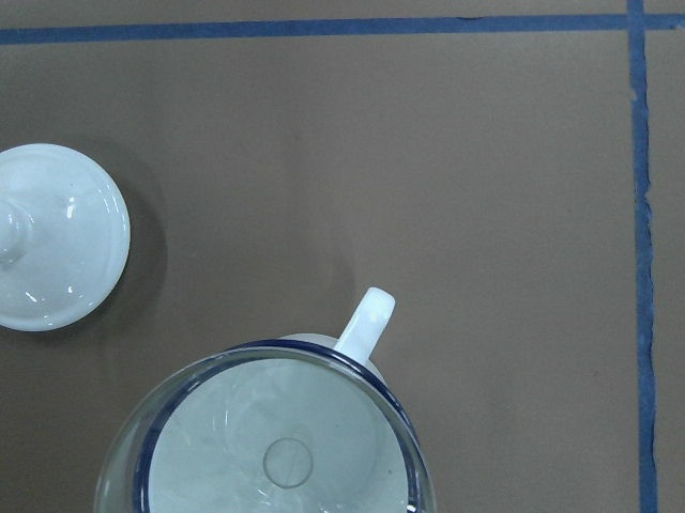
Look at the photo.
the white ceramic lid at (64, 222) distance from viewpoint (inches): 11.3
